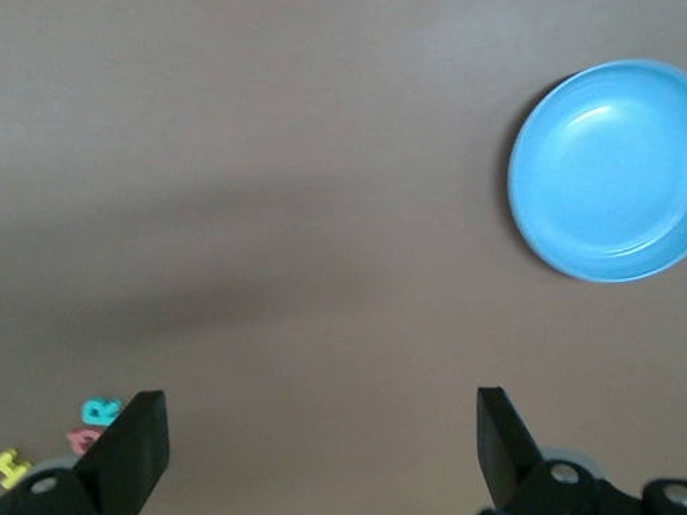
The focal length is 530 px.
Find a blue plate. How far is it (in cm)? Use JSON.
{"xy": [622, 165], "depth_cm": 48.0}
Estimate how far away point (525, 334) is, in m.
0.51
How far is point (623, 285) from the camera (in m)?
0.51
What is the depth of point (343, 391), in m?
0.52
